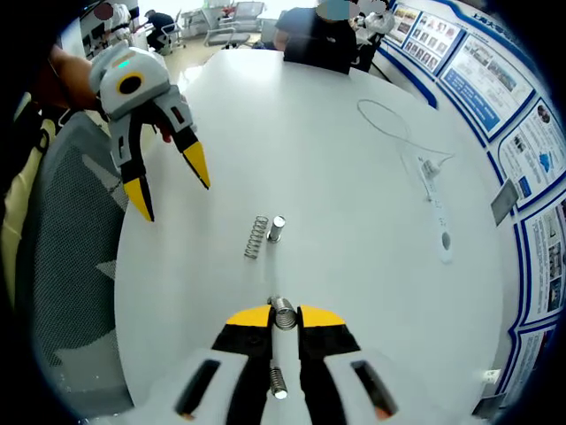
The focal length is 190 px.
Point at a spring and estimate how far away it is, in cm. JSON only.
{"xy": [260, 225], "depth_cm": 23.2}
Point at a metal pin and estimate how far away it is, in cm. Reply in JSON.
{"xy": [274, 235], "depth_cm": 20.3}
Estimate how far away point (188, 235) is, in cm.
21.3
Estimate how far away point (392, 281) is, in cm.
23.9
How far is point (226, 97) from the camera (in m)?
0.320
